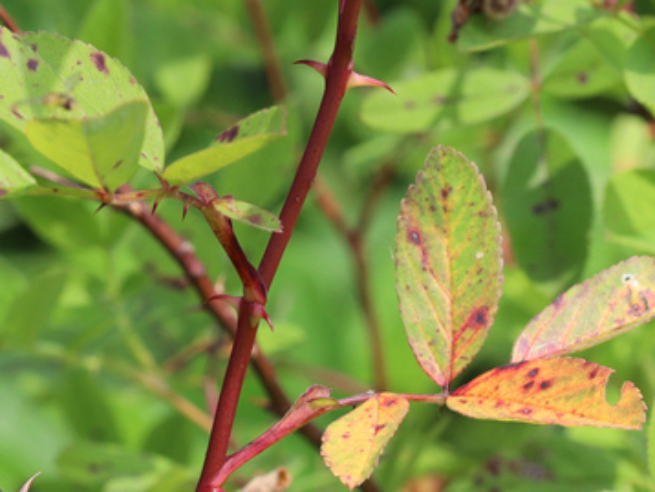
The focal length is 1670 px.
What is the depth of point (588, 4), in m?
0.304
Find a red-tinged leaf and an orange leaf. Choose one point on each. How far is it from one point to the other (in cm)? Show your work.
Red-tinged leaf: at (447, 264), depth ≈ 23.4 cm
Orange leaf: at (549, 395), depth ≈ 22.0 cm
Difference across the image ≈ 2.1 cm
Depth difference = 23.4 - 22.0 = 1.4 cm
Distance = √(difference across the image² + depth difference²) = √(2.1² + 1.4²) = 2.5 cm
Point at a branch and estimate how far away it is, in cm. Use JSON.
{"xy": [315, 436], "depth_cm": 31.5}
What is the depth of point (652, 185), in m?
0.307
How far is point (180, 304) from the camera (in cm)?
36.4
